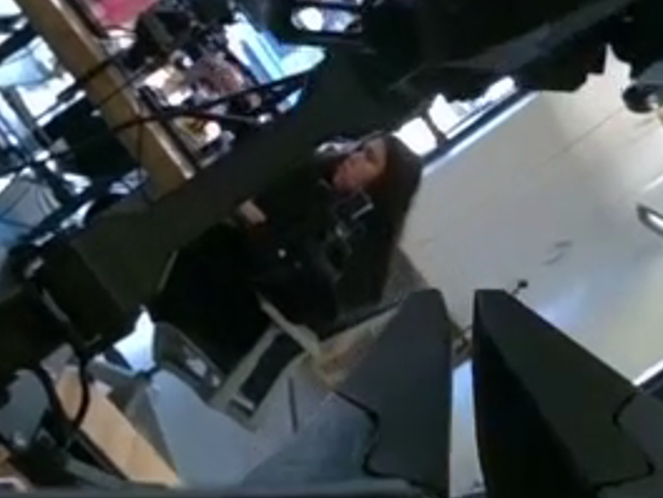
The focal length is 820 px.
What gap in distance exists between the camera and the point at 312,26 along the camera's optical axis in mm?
257

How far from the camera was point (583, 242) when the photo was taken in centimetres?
494.6

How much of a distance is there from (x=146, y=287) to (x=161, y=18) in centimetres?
144.2

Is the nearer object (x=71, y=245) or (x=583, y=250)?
(x=71, y=245)

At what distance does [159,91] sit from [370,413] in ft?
6.382

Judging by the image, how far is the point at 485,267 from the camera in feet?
16.440

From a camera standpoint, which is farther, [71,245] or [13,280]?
[13,280]

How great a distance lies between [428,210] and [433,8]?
481.8cm

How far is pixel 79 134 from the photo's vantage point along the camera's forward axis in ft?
10.097

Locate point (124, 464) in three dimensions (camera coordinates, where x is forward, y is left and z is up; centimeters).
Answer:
(76.0, 18.5, -19.2)

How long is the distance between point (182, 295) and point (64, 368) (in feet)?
4.626

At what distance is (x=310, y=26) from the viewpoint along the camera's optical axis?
0.842ft

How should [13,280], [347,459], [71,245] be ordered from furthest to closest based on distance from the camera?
[13,280]
[71,245]
[347,459]

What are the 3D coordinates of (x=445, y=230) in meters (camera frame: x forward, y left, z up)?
(5.015, -0.713, 0.120)

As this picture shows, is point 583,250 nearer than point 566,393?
No

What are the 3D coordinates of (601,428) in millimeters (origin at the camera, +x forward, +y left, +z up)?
(71, -24, -16)

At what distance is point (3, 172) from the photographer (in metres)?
2.911

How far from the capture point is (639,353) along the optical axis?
195.77 inches

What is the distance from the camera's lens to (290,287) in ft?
6.596

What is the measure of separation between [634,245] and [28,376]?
475.6cm

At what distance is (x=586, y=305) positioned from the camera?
497.4 cm

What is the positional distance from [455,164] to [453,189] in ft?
0.511

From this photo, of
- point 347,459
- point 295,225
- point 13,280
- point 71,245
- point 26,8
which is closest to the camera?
point 347,459
